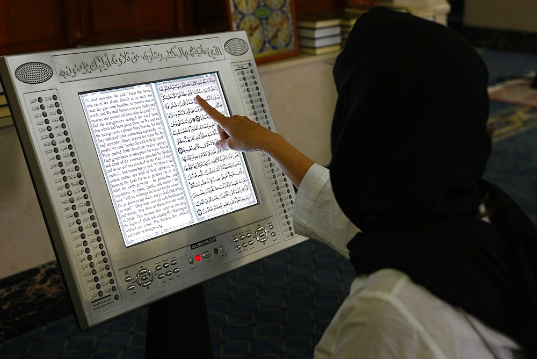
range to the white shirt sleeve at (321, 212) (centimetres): 169
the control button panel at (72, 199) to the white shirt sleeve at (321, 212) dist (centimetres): 50
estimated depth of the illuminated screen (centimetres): 165
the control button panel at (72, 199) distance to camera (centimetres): 154
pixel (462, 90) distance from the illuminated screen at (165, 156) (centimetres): 62
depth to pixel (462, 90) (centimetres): 134
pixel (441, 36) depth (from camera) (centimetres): 136
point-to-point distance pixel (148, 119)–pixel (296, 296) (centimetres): 100
